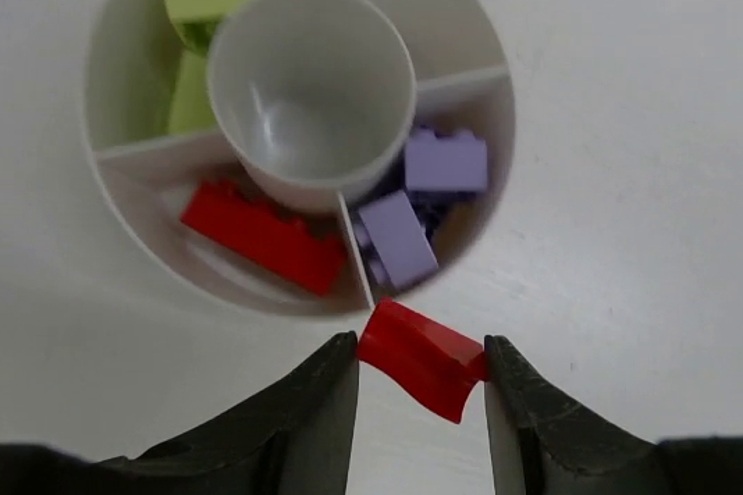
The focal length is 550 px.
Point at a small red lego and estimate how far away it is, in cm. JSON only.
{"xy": [249, 227], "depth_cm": 21.0}
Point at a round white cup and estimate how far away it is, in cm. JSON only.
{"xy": [312, 74], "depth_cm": 22.0}
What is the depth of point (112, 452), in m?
0.255
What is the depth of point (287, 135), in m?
0.250
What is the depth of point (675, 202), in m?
0.321
